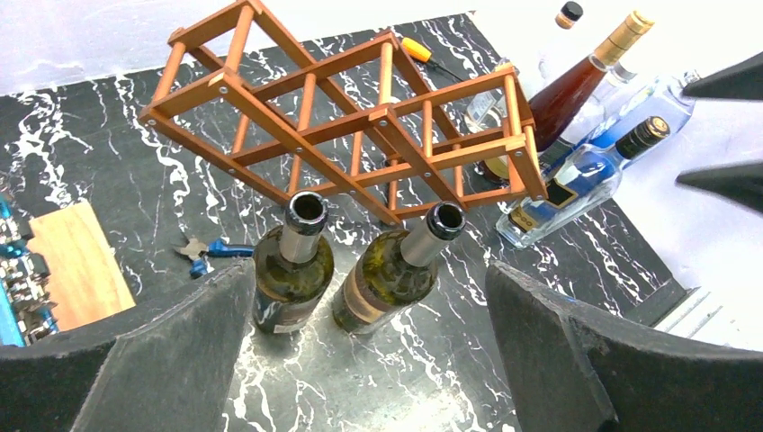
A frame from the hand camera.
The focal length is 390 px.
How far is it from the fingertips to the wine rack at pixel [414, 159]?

Estimated at 12.1 in.

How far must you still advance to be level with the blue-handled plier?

Something like 8.1 in.

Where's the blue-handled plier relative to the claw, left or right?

Left, as far as I can tell.

